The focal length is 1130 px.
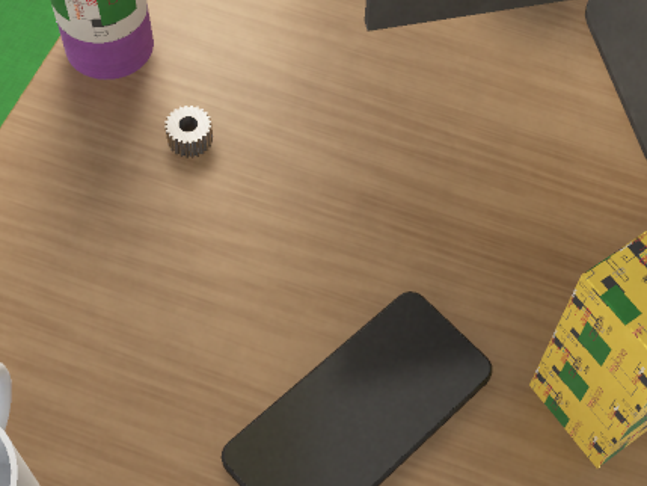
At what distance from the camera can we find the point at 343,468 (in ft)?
2.118

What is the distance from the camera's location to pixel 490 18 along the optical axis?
0.814m

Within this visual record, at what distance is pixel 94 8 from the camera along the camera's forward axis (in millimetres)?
714

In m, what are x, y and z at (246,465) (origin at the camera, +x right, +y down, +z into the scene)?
(-0.042, 0.124, 0.646)

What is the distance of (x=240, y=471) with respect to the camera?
0.644 metres

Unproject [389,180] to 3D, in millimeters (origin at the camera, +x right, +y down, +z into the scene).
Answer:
(44, -41, 746)

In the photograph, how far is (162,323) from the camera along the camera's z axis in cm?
69.5

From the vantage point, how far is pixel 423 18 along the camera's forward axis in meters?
0.661

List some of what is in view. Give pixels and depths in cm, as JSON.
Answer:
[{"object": "gear", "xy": [189, 132], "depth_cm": 73.9}, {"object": "phone", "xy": [355, 418], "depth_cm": 65.9}]

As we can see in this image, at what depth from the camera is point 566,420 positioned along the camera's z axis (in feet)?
2.157

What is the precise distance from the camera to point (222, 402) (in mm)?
672

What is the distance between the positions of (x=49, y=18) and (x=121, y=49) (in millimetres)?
1206
